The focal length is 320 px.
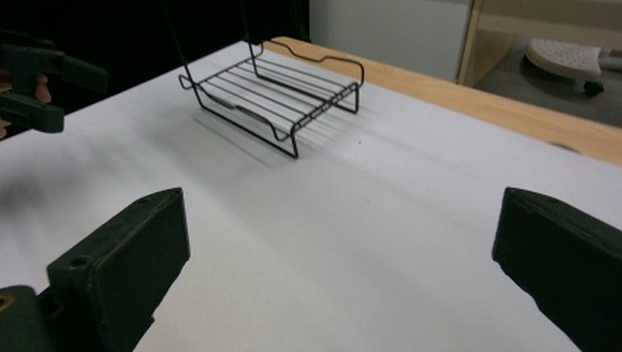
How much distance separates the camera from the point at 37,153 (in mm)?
412

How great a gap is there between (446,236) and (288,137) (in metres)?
0.204

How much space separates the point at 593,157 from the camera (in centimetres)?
31.9

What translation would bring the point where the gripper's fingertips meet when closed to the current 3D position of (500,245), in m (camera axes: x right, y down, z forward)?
(0.044, 0.013, -0.025)

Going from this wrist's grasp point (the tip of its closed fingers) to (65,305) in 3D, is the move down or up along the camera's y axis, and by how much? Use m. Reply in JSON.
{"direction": "down", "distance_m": 0.017}

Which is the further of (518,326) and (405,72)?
(405,72)

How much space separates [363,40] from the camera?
5.383 ft

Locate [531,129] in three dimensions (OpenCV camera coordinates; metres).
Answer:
(0.254, -0.053, 0.363)

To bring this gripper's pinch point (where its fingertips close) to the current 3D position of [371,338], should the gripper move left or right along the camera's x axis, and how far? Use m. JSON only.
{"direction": "right", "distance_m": 0.031}

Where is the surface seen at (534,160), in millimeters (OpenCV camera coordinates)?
(216, -15, 305)

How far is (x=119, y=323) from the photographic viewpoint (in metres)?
0.064

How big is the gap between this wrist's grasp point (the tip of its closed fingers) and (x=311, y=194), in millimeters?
194

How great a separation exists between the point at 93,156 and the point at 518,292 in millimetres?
462

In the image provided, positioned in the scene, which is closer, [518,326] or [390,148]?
[518,326]

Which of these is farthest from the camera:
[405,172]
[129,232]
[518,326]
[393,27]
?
[393,27]

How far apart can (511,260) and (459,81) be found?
155.1cm

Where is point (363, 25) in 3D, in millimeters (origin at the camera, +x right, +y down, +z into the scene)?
(264, -752, 1590)

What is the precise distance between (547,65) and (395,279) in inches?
67.10

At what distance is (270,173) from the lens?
334 mm

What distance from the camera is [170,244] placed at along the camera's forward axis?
0.082 meters

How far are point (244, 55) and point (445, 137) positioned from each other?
0.393 m

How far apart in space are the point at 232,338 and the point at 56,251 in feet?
0.647

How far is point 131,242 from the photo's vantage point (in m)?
0.067

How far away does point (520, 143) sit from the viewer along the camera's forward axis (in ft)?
1.069

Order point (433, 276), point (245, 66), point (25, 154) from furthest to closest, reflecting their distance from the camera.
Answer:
point (245, 66) > point (25, 154) > point (433, 276)

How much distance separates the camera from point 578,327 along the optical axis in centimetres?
6.7

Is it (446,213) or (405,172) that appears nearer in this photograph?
(446,213)
